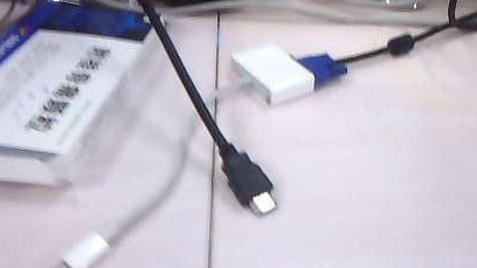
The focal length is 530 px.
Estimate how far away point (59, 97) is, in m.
0.33
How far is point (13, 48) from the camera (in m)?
0.37
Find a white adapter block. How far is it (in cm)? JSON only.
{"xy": [277, 74], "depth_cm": 39.1}
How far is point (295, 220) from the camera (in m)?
0.29
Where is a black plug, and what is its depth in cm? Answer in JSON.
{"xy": [249, 181], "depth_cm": 29.6}
